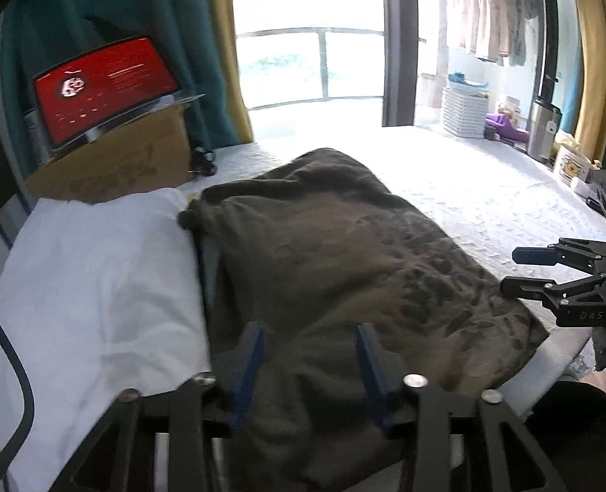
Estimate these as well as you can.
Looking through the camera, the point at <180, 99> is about 34.8 centimeters away.
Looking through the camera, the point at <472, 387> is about 12.3 centimeters away.
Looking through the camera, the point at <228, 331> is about 18.1 centimeters away.
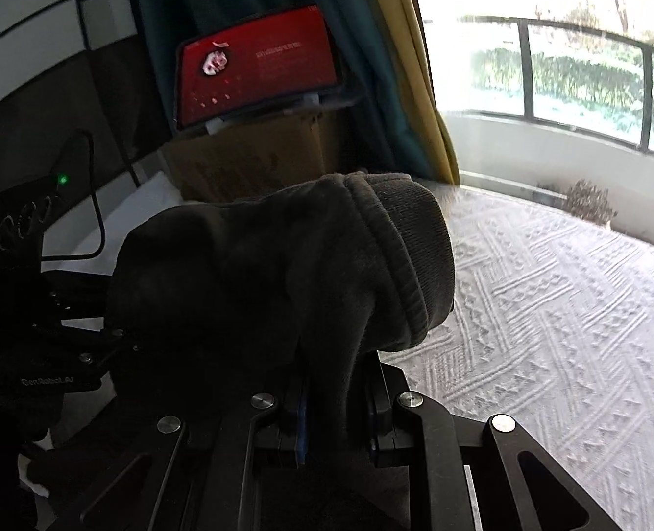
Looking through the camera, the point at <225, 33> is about 33.5 centimeters away.
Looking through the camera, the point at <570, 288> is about 20.8 centimeters away.
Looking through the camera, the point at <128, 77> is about 38.9 centimeters away.
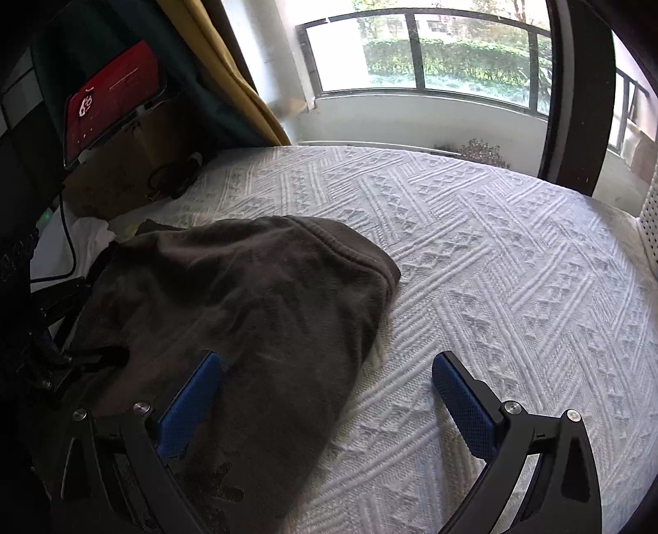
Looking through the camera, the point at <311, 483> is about 8.7 centimeters away.
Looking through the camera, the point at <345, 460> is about 9.3 centimeters away.
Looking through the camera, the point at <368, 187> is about 21.3 centimeters away.
